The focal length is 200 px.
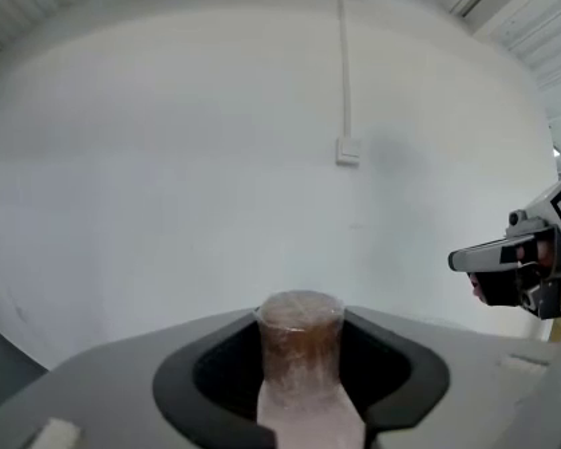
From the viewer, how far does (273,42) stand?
2.221ft

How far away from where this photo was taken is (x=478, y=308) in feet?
2.35

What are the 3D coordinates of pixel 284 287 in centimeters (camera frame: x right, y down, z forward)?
(1.2, 21.9, 69.1)

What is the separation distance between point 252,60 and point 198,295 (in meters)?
0.92

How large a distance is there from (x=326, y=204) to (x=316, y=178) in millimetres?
96

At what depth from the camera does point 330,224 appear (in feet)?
2.27

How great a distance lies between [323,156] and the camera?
0.69m

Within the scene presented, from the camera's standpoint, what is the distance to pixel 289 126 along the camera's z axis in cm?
68.4

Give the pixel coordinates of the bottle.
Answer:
(299,373)

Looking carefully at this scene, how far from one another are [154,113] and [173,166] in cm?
25.1

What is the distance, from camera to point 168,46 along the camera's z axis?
0.67 meters

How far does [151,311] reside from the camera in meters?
0.69

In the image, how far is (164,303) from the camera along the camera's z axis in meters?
0.69

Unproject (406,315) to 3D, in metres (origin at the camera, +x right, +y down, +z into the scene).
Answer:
(0.506, 0.386, 0.703)

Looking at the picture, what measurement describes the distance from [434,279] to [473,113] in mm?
916
